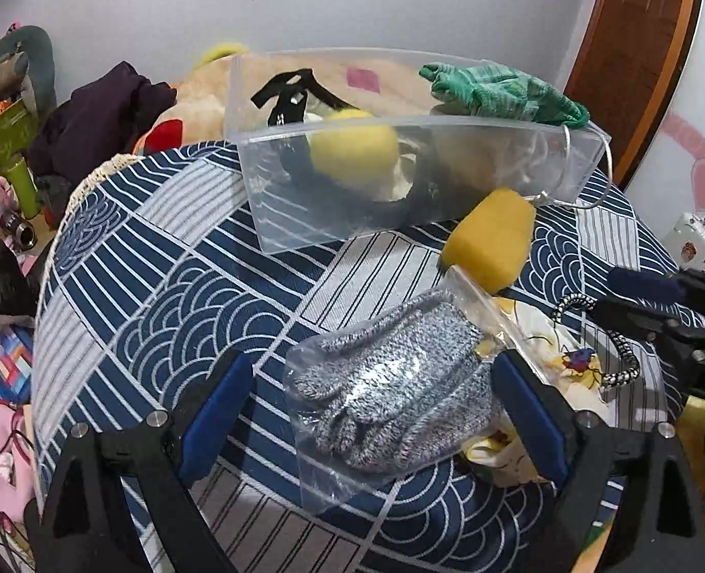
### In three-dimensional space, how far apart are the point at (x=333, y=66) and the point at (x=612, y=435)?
Approximately 29.0 centimeters.

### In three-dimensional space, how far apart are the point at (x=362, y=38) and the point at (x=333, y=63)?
Approximately 136.3 centimeters.

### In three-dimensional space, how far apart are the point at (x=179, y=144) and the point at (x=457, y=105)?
Approximately 49.7 centimeters.

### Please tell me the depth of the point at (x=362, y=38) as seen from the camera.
Looks like 115.5 centimeters.

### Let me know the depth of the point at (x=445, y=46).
I'd estimate 126.7 centimeters.

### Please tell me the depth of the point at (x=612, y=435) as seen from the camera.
Close to 5.3 centimeters.

